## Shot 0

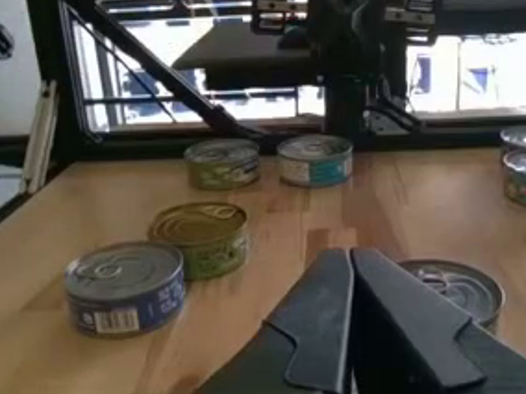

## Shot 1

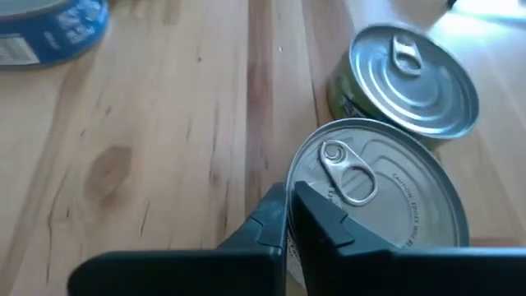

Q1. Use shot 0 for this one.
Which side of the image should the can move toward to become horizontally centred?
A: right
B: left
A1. A

